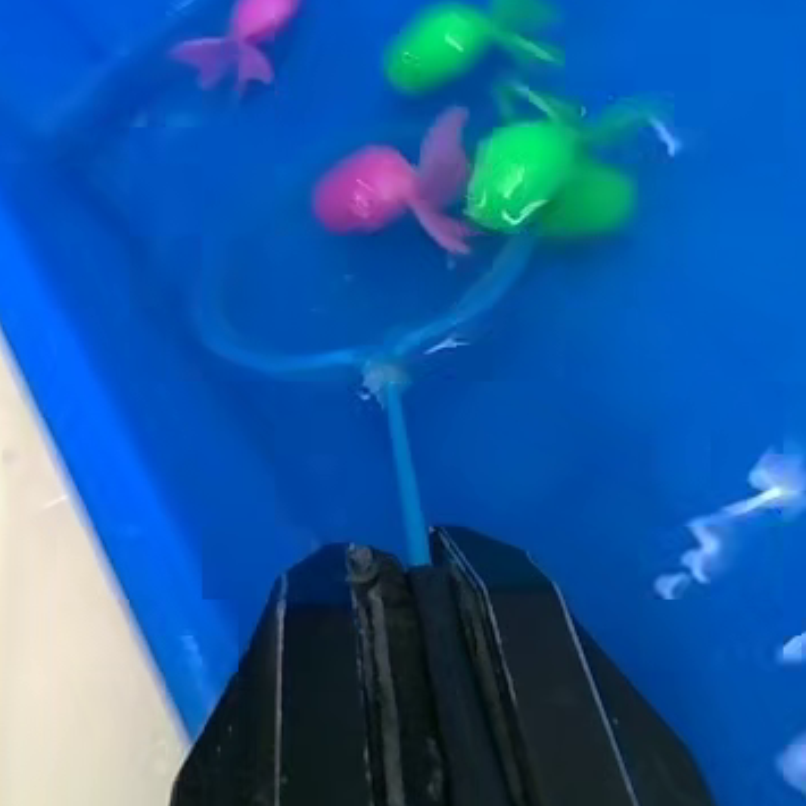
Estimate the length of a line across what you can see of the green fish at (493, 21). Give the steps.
Physical span ~ 3.6 cm
Endpoints: (391, 43), (555, 9)
Apparent span = sqrt((555 - 391)**2 + (43 - 9)**2) = 167 px
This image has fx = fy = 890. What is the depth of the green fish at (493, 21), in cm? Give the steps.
Depth = focal length * physical span / apparent span = 890 * 3.6 / 167 = 19.2 cm
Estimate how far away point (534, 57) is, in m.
0.18
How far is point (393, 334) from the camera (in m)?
0.17
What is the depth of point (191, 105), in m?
0.21
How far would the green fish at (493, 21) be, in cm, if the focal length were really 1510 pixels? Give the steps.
Depth = focal length * physical span / apparent span = 1510 * 3.6 / 167 = 32.6 cm
